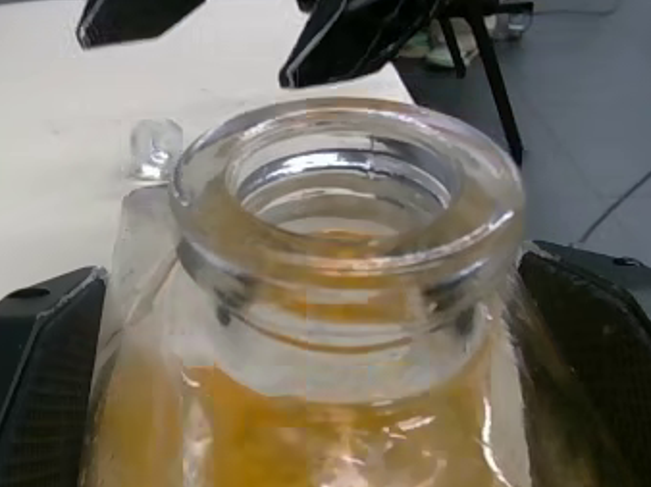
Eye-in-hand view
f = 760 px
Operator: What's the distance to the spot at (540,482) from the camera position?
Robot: 7.9 centimeters
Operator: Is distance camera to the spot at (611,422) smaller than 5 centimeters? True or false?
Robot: false
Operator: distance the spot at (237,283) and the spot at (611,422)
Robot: 4.0 centimeters
